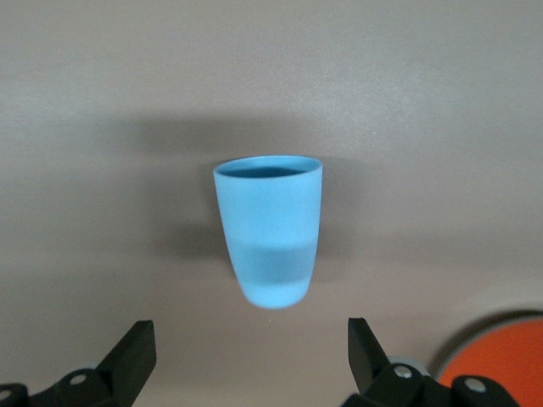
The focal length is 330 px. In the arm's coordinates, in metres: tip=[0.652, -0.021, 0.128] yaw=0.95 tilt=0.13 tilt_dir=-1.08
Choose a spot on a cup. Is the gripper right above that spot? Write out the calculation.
Cup: at (270, 229)
Spot straight below the gripper: (262, 267)
Error right in the picture ≈ 0.006 m
Error up in the picture ≈ 0.029 m
Picture right, in the arm's axes = (cos(yaw), sin(yaw)) = (cos(0.95), sin(0.95)) = (0.582, 0.813)
Picture up, in the arm's axes = (-sin(yaw), cos(yaw)) = (-0.813, 0.582)
Move = error right × picture right + error up × picture up = 0.006 × (0.582, 0.813) + 0.029 × (-0.813, 0.582) = (-0.020, 0.022) m
Target = tip + move = (0.652, -0.021) + (-0.020, 0.022) = (0.632, 0.001) m
Length of the move = √((-0.020)² + 0.022²) = 0.030 m
Lined up (within 0.02 m)? 0.030 ≥ 0.02, so no
